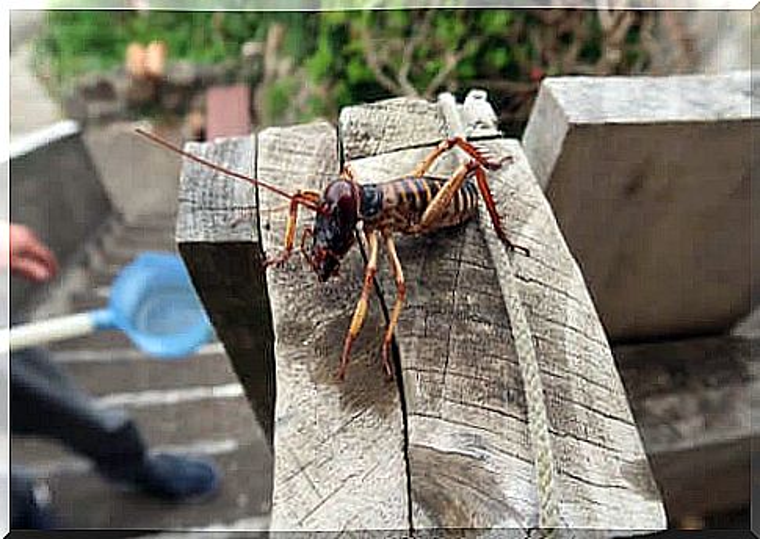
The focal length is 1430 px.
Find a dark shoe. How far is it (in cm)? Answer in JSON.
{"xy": [170, 477], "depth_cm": 314.7}
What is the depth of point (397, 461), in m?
1.55
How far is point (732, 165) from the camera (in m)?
2.18
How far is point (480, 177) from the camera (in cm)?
173.7
